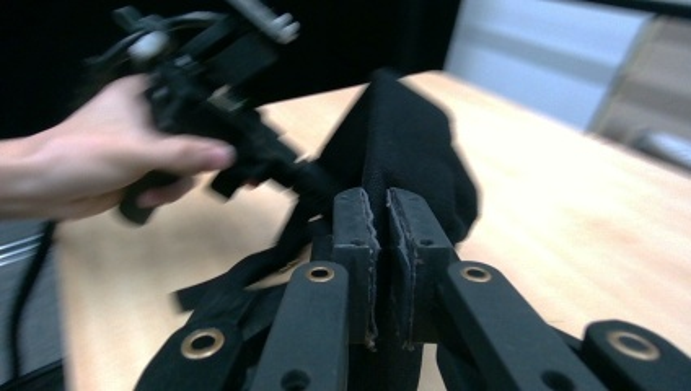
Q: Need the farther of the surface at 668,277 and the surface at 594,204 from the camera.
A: The surface at 594,204.
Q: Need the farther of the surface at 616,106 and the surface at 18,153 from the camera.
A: The surface at 616,106.
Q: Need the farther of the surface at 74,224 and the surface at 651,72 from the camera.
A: The surface at 651,72.
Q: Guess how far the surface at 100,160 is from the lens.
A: Approximately 184 mm.
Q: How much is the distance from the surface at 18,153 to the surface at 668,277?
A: Approximately 447 mm.
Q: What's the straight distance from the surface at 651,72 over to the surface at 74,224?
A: Approximately 1515 mm.
